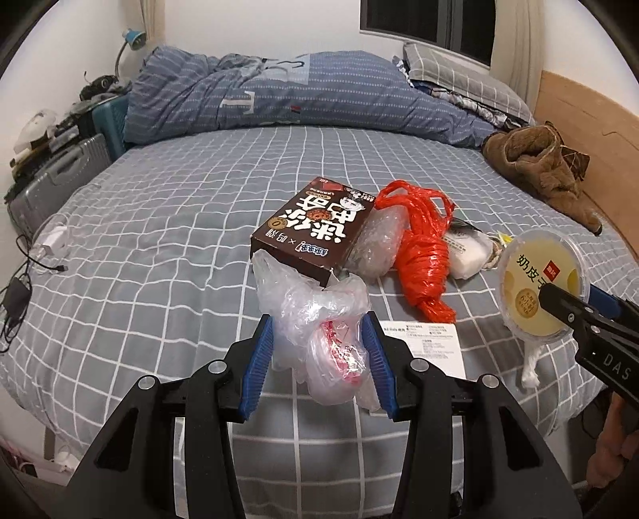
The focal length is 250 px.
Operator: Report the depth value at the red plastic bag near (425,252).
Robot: 232 millimeters.
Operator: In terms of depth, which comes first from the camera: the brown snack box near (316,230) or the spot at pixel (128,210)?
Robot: The brown snack box near (316,230).
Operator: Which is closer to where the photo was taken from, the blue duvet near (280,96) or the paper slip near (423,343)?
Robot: The paper slip.
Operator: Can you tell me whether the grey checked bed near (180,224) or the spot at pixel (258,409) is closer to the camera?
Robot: The spot at pixel (258,409).
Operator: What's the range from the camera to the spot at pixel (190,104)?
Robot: 655 millimeters.
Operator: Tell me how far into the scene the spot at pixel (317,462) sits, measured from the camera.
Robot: 136 millimeters.
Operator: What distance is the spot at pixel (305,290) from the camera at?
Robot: 118 millimeters.
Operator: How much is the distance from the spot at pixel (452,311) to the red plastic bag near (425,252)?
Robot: 66 millimeters.
